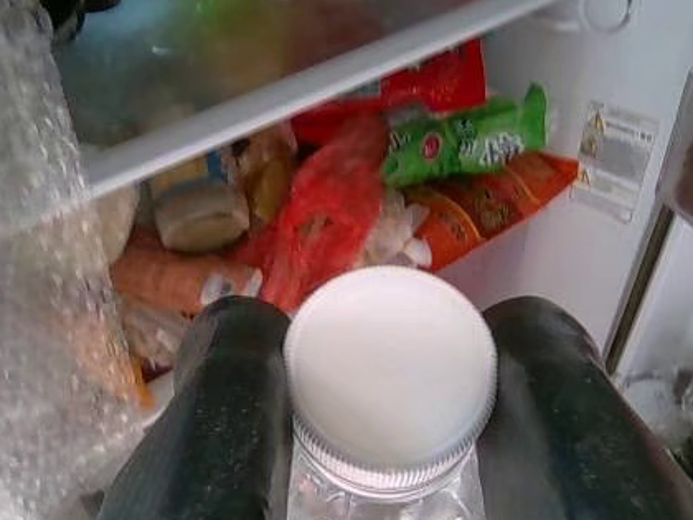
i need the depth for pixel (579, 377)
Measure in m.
0.075 metres

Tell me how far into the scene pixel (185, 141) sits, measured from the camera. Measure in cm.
40.0 centimetres

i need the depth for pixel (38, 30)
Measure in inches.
9.9 inches

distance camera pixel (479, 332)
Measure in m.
0.087 metres

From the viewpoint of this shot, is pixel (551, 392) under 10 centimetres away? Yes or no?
yes

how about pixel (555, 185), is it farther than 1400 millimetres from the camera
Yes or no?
no

